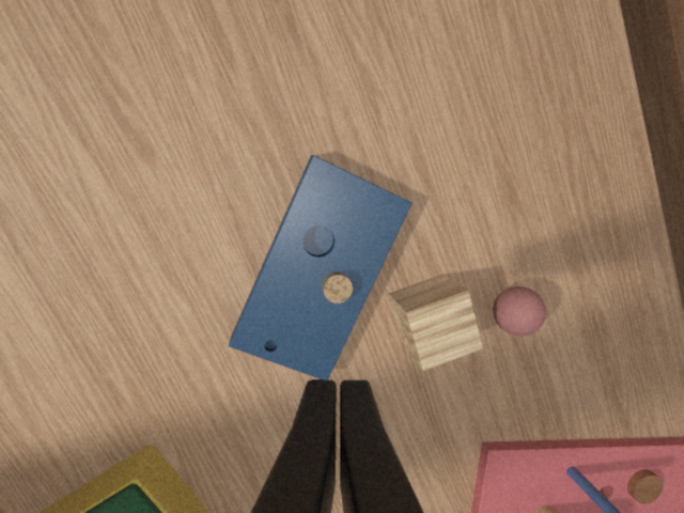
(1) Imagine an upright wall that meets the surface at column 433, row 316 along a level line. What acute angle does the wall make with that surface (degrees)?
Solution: 90°
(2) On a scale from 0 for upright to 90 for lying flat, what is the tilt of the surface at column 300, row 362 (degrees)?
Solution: 90°
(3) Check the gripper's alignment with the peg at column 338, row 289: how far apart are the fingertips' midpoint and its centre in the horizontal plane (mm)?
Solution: 18 millimeters
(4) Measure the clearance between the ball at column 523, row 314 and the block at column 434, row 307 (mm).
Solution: 21 millimeters
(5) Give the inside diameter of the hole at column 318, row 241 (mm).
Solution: 18 millimeters
